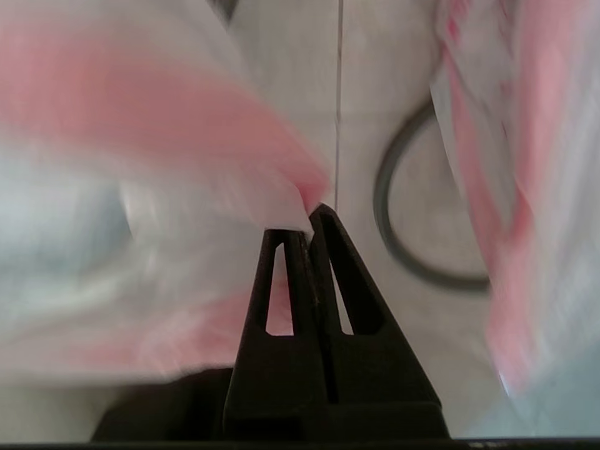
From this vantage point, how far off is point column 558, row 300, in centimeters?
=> 23.3 cm
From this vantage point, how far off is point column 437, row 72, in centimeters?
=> 36.6 cm
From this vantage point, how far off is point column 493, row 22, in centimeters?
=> 28.8 cm
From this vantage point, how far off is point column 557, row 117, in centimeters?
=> 20.0 cm
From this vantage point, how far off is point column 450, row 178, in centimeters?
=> 42.0 cm
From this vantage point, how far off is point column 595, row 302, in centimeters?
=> 24.5 cm
